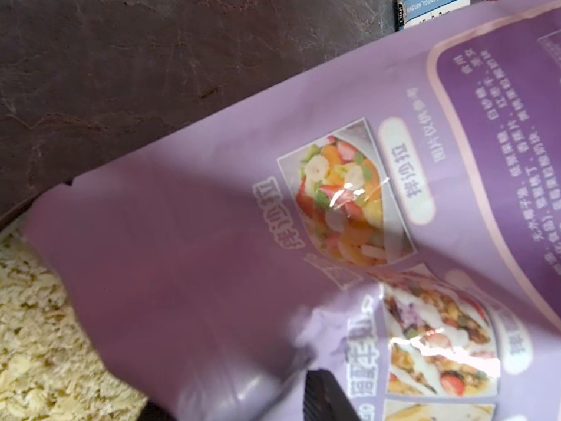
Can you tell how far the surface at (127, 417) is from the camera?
0.160 metres.
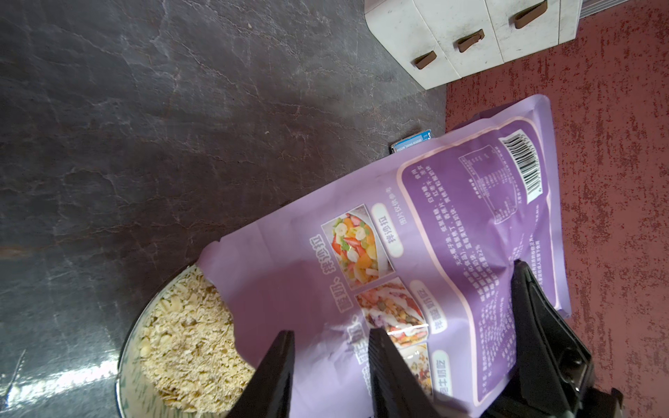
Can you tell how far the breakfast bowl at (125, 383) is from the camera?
0.119 metres.
